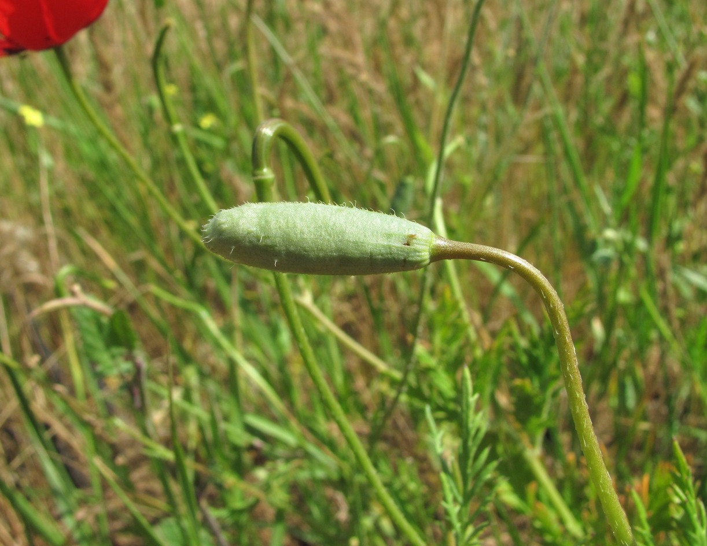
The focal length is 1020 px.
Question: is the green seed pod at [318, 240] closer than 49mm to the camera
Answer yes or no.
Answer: No

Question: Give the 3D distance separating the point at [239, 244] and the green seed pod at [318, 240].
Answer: About 8mm

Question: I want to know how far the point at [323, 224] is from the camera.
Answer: About 98mm

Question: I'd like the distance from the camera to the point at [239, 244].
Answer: About 99mm

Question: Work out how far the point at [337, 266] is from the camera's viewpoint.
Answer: About 98mm

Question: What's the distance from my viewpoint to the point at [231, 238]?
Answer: About 99mm

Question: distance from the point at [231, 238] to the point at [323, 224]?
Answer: About 9mm

